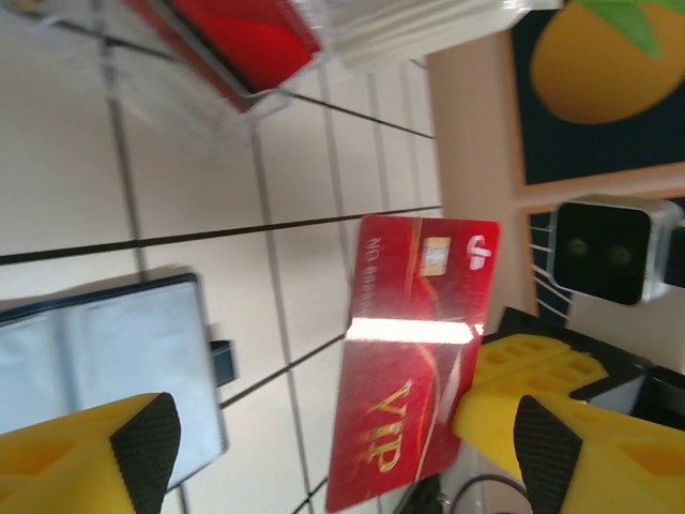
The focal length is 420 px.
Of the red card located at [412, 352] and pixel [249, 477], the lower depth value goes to the red card located at [412, 352].
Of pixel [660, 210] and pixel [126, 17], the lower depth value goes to pixel [660, 210].
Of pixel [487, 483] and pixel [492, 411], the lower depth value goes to pixel [492, 411].
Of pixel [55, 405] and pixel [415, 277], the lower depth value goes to pixel [415, 277].
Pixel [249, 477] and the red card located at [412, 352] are 19.3 cm apart.
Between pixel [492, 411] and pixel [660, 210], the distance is 10.5 cm.
